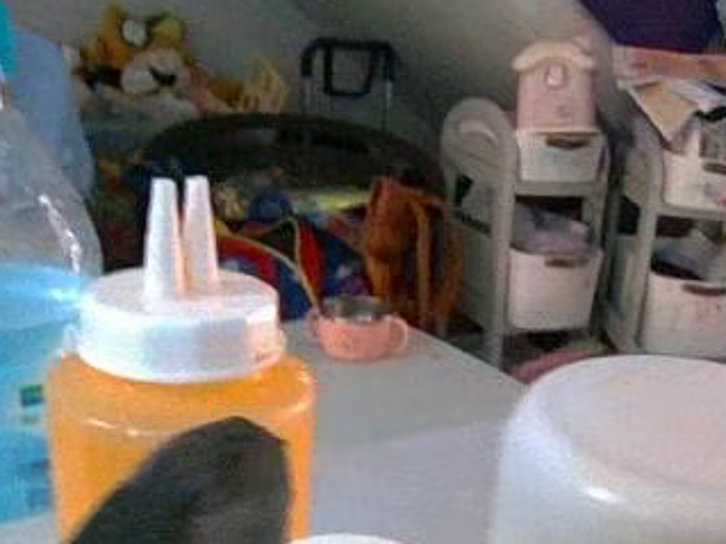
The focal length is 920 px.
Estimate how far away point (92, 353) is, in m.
0.186
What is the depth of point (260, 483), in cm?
8.4
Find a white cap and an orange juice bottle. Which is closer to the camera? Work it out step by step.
White cap: at (693, 513), depth ≈ 5.9 cm
Orange juice bottle: at (180, 342), depth ≈ 18.2 cm
Depths: 5.9 < 18.2
Closer: white cap
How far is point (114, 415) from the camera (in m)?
0.177
